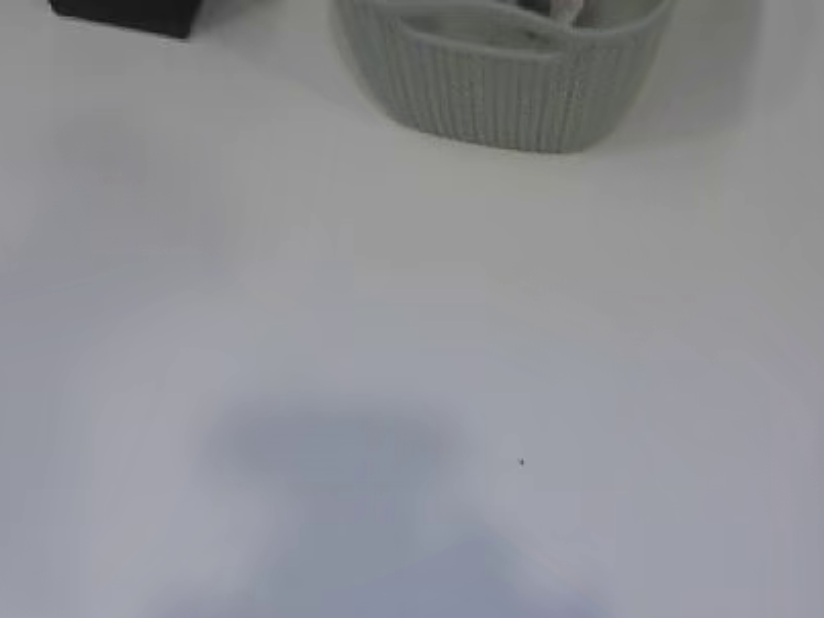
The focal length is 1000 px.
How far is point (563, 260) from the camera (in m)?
0.466
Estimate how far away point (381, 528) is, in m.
0.419
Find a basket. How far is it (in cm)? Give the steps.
Location: (491, 72)
Opposite edges: (364, 76), (645, 76)
Size in the image = 645 - 364 = 281 px
Physical size: about 12.8 cm
Depth = focal length * physical size / size in the image = 1000 * 12.8 / 281 = 45.6 cm
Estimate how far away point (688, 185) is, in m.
0.480
